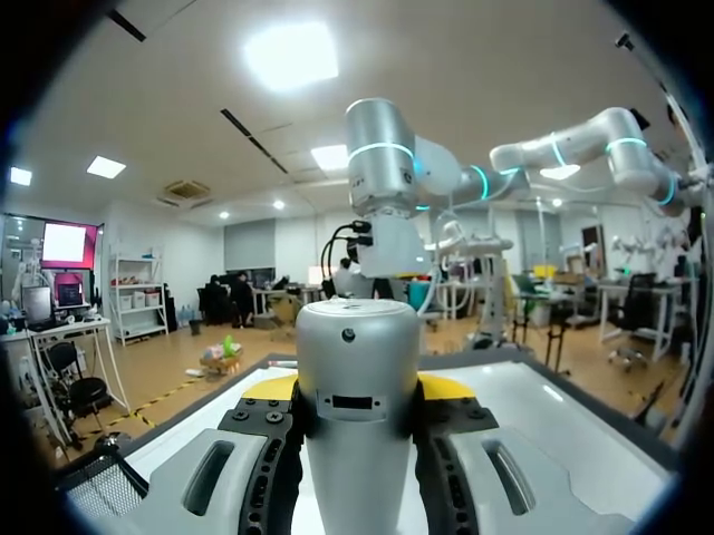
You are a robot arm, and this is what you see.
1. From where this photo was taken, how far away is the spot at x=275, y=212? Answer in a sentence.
Measured from the camera, the spot at x=275, y=212 is 4.79 metres away.
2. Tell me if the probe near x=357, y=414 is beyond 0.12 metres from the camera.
No.
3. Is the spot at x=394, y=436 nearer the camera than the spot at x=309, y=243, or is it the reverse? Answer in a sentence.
Of the spot at x=394, y=436 and the spot at x=309, y=243, the one in front from the camera's view is the spot at x=394, y=436.
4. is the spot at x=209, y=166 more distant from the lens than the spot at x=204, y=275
No.
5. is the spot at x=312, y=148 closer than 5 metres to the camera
Yes.
